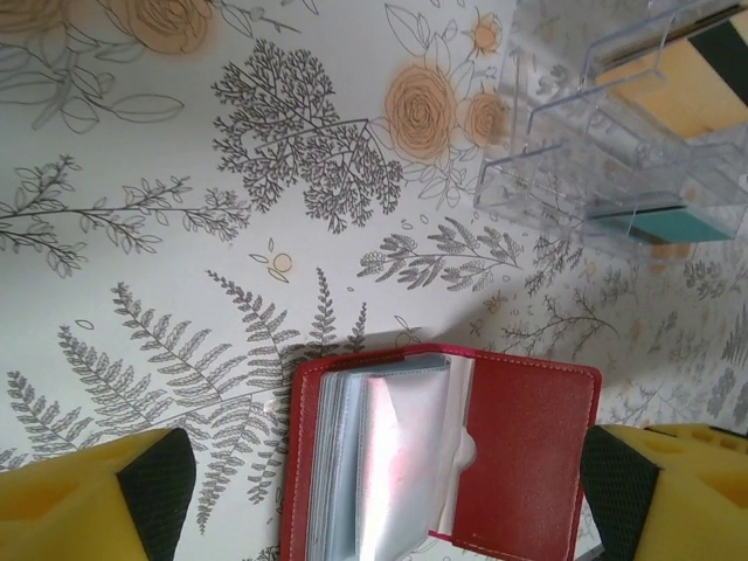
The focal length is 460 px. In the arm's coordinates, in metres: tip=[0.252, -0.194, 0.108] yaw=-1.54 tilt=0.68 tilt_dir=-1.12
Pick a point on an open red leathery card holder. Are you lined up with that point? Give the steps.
Open red leathery card holder: at (526, 456)
Where the gripper would land if it went straight down: (233, 336)
Gap right in the image ≈ 0.123 m
Gap up in the image ≈ -0.075 m
Image right, in the arm's axes = (cos(yaw), sin(yaw)) = (cos(-1.54), sin(-1.54)) = (0.031, -1.000)
Image up, in the arm's axes = (-sin(yaw), cos(yaw)) = (1.000, 0.031)
Move = gap right * image right + gap up * image up = 0.123 * (0.031, -1.000) + (-0.075) * (1.000, 0.031) = (-0.071, -0.125) m
New position = tip + move = (0.252, -0.194) + (-0.071, -0.125) = (0.181, -0.319) m
Length of the move = sqrt((-0.071)^2 + (-0.125)^2) = 0.144 m
Lined up (within 0.02 m)? 0.144 >= 0.02, so no
